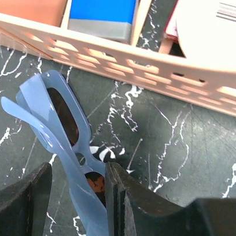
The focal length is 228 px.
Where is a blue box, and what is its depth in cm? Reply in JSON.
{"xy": [104, 12], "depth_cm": 14.7}
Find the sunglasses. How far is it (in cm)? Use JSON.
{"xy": [59, 122], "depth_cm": 16.5}
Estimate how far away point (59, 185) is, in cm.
19.5
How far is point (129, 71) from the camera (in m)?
0.13
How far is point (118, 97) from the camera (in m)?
0.17
